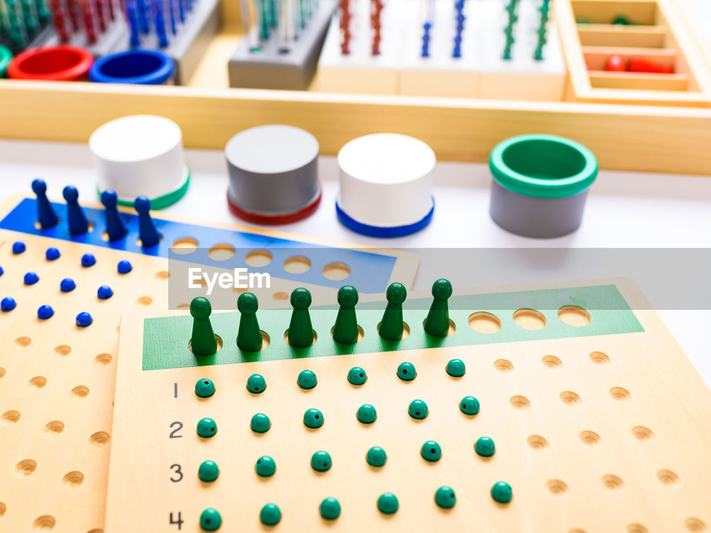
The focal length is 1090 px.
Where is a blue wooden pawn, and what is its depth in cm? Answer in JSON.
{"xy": [44, 205], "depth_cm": 54.3}
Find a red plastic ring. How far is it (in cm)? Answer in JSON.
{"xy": [275, 217], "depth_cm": 54.7}
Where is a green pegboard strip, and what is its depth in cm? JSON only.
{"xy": [413, 314], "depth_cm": 47.4}
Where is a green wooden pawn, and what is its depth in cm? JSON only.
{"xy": [248, 324], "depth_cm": 45.8}
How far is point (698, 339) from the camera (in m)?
0.481
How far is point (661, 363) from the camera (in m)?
0.448
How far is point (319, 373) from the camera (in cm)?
45.2
